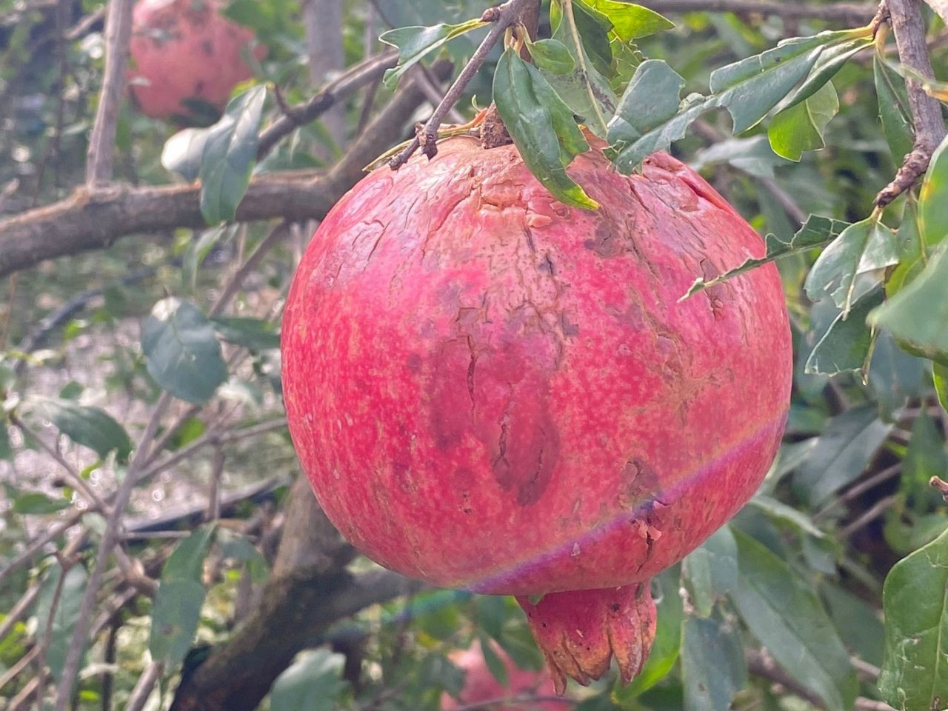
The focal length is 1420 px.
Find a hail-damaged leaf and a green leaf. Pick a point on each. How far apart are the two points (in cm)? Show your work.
Hail-damaged leaf: at (539, 126), depth ≈ 25.2 cm
Green leaf: at (781, 247), depth ≈ 24.0 cm
Offset across the image ≈ 4.6 cm
Depth offset = 25.2 - 24.0 = 1.2 cm
Total distance = sqrt(offset across the image^2 + depth offset^2) = sqrt(4.6^2 + 1.2^2) = 4.8 cm
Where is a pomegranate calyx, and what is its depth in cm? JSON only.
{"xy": [592, 632], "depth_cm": 28.4}
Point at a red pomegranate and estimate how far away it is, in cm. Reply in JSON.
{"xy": [537, 384], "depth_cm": 25.1}
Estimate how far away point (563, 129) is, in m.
0.256
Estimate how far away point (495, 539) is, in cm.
25.9
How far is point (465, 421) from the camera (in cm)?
25.3
